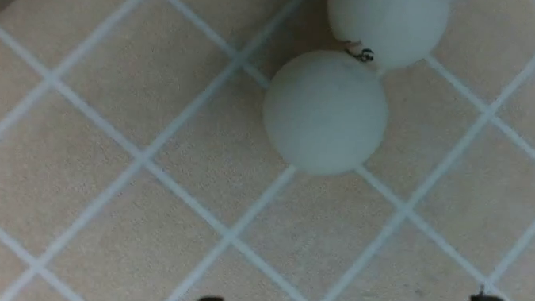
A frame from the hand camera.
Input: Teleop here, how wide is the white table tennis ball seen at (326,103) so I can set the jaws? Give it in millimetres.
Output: approx. 39 mm
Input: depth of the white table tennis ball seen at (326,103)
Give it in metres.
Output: approx. 0.21 m
